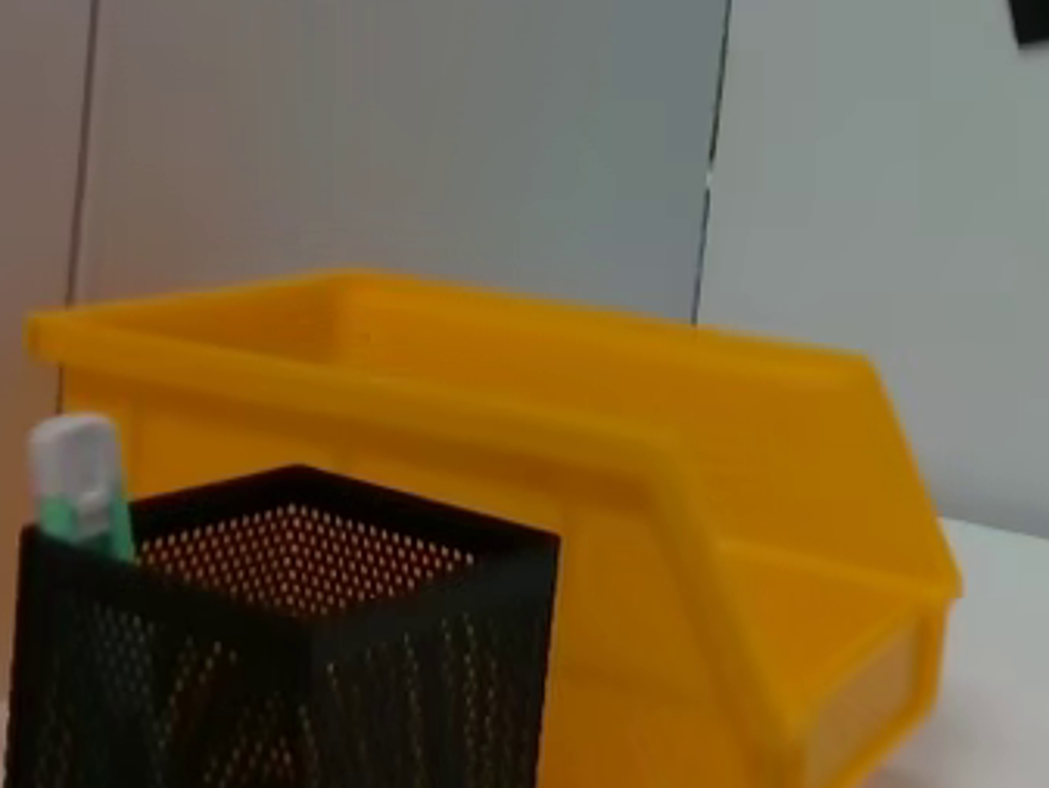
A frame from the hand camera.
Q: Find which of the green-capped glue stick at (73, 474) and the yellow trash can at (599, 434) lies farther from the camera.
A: The yellow trash can.
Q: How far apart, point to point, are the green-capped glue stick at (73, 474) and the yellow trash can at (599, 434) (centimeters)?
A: 11.8 centimeters.
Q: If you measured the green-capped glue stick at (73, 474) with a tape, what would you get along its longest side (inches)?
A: 1.0 inches.
